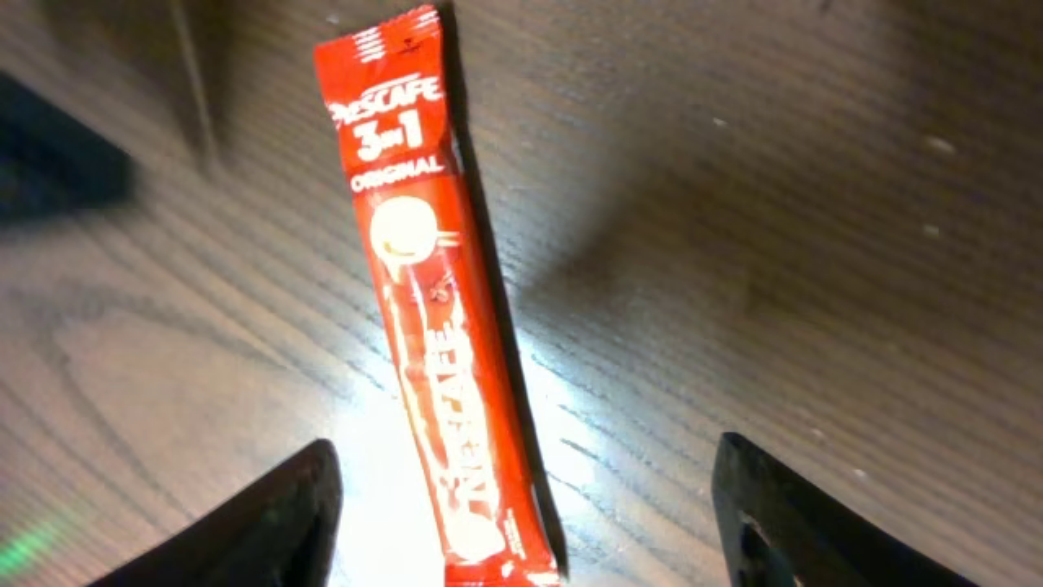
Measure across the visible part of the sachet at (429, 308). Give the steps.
True size: about 2.8 cm
Endpoints: (383, 318), (491, 295)
Size in the image = sqrt((491 - 383)^2 + (318 - 295)^2) = 110 px
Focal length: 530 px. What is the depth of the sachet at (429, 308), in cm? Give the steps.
Distance from the camera = focal length * true size / size in the image = 530 * 2.8 / 110 = 13.5 cm
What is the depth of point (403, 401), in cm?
13.9
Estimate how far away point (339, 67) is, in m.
0.129
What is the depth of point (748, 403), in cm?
12.8
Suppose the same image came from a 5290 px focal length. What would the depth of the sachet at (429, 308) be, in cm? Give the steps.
Distance from the camera = focal length * true size / size in the image = 5290 * 2.8 / 110 = 134.7 cm
